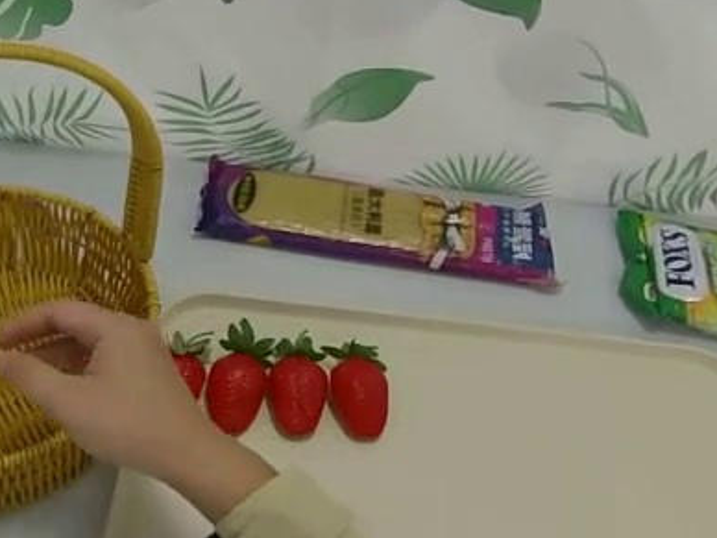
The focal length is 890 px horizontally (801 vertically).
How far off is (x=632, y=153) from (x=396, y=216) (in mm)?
207

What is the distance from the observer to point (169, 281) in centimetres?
68.1

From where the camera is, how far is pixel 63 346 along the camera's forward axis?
47.4cm

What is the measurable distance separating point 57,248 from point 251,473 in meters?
0.30

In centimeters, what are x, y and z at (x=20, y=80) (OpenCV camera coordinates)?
(-28.1, -17.3, 70.3)

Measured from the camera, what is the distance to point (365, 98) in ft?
2.44

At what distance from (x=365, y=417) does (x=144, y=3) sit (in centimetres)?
38.2

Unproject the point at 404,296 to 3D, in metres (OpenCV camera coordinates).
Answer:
(0.034, 0.022, 0.705)

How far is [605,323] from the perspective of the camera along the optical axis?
726mm

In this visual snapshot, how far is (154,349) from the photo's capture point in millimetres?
461

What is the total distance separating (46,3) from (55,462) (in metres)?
0.39

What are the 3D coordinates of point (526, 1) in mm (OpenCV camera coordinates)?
(122, -215, 657)

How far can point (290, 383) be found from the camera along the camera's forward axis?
608 mm

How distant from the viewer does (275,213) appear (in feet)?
2.43

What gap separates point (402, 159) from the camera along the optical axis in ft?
2.65

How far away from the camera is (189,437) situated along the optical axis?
17.62 inches
